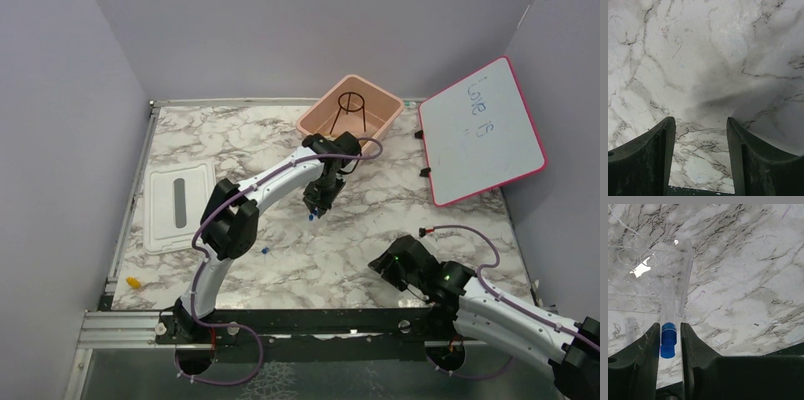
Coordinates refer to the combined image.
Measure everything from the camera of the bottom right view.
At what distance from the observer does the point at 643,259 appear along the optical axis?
7.03 inches

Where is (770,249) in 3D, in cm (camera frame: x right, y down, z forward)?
(6.6, -5.4, 19.4)

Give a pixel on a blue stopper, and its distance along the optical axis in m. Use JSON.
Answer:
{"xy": [668, 334], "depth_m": 0.138}

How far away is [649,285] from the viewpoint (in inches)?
7.95

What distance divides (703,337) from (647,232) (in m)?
0.18

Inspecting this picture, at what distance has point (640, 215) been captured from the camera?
151 mm

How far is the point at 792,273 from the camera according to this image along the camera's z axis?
21.9 centimetres

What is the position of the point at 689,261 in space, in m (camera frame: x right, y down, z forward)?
(-0.017, -0.042, 0.187)

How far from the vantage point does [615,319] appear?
0.23 meters

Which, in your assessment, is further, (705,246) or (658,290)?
(658,290)

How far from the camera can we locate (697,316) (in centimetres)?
24.9

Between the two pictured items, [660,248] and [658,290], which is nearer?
[660,248]

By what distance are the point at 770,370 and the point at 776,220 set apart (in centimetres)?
17.2

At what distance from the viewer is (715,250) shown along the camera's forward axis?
0.18m

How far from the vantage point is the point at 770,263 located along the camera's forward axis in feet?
0.67

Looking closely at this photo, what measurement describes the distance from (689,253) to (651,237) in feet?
0.13

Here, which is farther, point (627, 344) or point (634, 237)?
point (627, 344)

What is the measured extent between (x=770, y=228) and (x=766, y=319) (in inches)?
5.25
